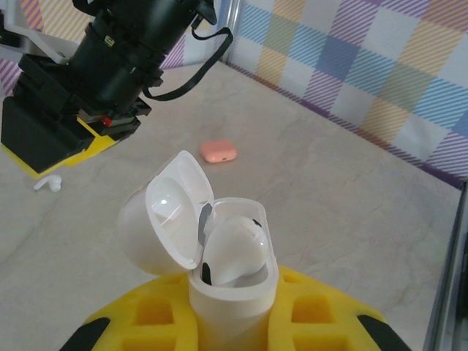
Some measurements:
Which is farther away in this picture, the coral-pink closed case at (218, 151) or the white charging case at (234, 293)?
coral-pink closed case
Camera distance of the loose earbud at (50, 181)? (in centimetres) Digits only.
36.4
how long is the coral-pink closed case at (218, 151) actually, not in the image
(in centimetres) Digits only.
6.2
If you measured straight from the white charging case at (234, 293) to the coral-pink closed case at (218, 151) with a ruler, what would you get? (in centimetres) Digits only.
42.7
